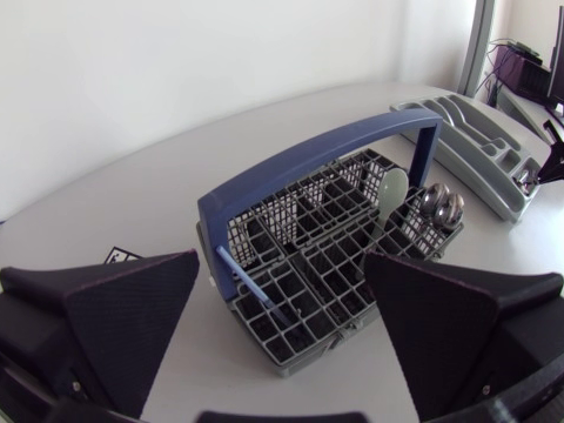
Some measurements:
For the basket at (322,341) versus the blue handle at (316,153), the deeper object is the basket.
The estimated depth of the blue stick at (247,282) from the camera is 15.8 centimeters.
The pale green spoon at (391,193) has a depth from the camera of 20.7 centimeters.
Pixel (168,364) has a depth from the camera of 25.0 centimeters.
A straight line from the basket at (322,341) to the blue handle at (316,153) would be 12.1 centimeters long.
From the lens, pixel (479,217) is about 37.0 centimeters away.
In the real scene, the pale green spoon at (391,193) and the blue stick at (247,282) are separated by 13.5 centimeters, point to point.
